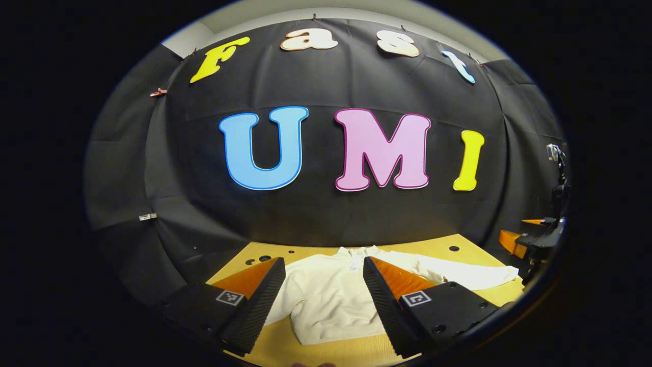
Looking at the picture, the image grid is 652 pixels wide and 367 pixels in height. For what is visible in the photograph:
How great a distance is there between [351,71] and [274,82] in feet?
0.890

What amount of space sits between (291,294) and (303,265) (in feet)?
0.515

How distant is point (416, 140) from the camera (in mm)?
480

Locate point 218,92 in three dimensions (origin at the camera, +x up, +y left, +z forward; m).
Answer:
(0.434, 0.424, 0.438)

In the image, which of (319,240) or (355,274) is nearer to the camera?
(355,274)

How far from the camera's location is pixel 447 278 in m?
0.303

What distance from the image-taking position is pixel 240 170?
1.752 feet

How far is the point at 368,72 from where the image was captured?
1.370ft

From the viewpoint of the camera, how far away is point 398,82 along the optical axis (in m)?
0.421

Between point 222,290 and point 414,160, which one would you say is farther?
point 414,160

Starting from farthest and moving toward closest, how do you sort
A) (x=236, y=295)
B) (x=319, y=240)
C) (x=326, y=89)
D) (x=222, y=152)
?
(x=319, y=240) > (x=222, y=152) > (x=326, y=89) > (x=236, y=295)

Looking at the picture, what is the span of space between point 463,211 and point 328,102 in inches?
31.22

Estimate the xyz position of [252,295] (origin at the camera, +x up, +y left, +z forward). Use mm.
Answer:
(-78, 47, 75)

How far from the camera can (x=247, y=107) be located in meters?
0.466

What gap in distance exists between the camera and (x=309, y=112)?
476 mm

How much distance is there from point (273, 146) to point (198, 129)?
37.0cm

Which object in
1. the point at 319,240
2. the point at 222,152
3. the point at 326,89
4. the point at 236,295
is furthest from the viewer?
the point at 319,240

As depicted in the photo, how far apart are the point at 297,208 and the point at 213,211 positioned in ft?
1.299

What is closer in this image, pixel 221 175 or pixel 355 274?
pixel 355 274

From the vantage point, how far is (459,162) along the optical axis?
0.493 meters

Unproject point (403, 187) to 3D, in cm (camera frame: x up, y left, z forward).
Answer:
(0.4, -28.0, 53.7)

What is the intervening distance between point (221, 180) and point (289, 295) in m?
0.523

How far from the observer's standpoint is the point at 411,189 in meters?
0.541
